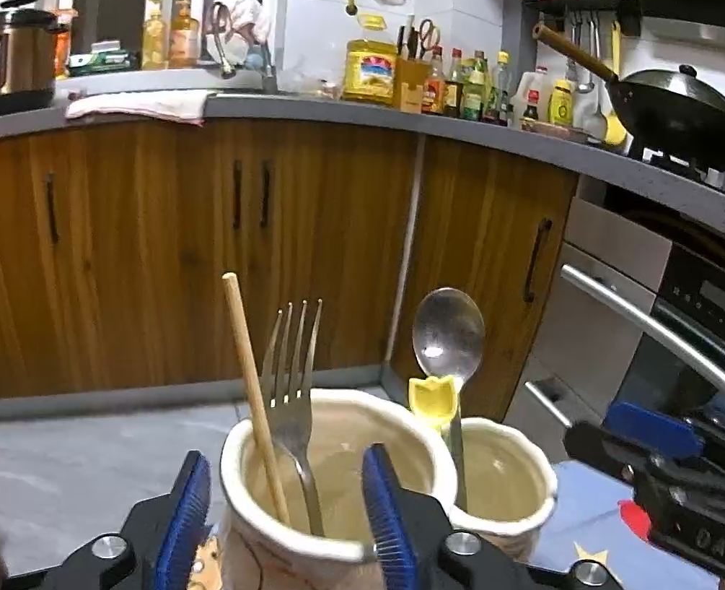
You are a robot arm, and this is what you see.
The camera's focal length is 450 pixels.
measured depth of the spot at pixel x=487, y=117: 125 cm
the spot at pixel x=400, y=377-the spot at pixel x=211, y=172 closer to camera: the spot at pixel x=211, y=172
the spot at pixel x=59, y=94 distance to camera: 98 cm
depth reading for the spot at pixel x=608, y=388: 60 cm
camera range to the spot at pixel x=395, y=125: 98 cm
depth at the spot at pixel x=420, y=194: 107 cm
